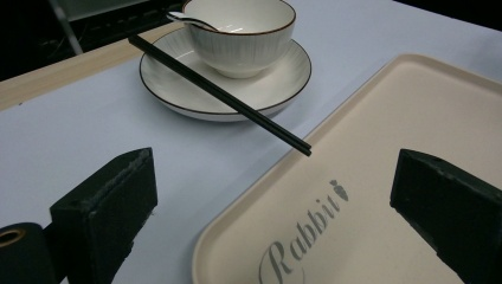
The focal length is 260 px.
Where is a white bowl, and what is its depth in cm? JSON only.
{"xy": [239, 50], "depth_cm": 23.3}
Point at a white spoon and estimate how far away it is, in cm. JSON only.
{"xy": [174, 15], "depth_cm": 20.4}
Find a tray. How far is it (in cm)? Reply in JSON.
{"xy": [313, 228], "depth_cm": 18.7}
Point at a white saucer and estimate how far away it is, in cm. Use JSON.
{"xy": [266, 91], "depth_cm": 28.0}
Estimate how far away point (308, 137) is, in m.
0.233
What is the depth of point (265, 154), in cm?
23.5
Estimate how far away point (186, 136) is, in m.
0.245
